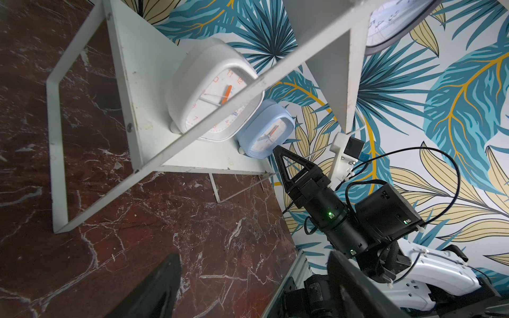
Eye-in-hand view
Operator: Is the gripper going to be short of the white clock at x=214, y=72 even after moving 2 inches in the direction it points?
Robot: yes
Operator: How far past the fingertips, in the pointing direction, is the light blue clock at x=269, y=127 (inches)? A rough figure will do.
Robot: about 8 inches
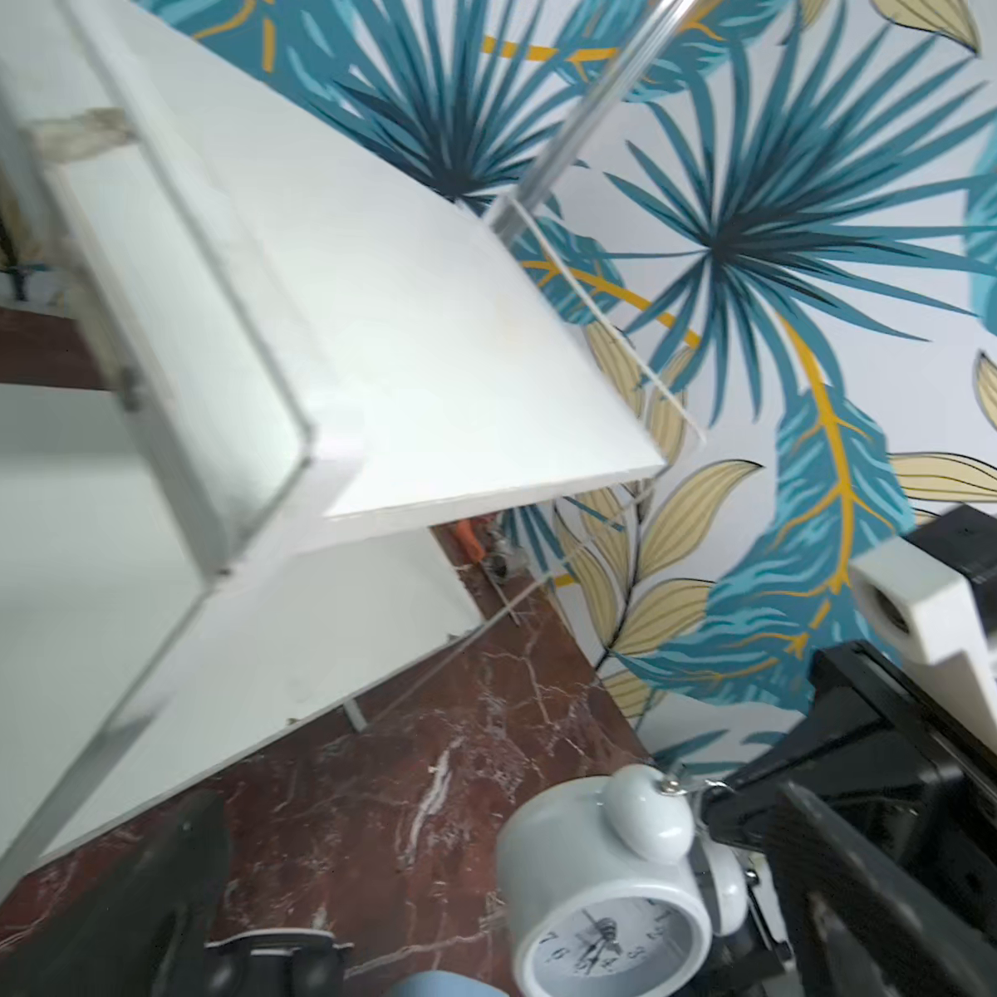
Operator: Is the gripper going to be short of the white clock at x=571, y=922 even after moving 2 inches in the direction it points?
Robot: yes
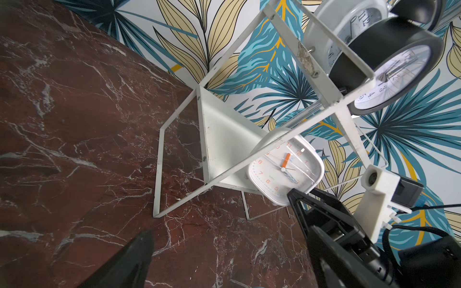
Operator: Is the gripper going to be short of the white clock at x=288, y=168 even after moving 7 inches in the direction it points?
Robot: no
